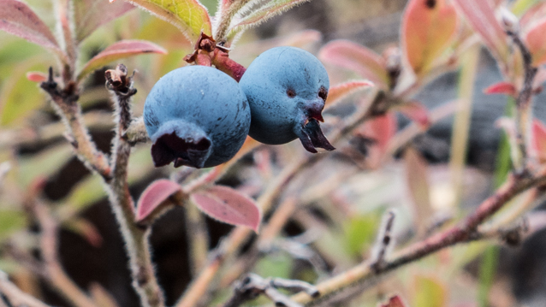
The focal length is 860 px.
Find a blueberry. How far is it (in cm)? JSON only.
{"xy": [195, 117], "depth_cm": 7.1}
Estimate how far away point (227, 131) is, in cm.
7.2
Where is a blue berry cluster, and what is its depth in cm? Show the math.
Location: (236, 108)
Opposite edges: (146, 128), (327, 89)
Size in the image = √((327 - 146)² + (128 - 89)²) = 185 px
Real size ≈ 1.5 cm
Distance = focal length · real size / size in the image = 860 · 1.5 / 185 = 7.0 cm
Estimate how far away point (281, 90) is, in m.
0.075
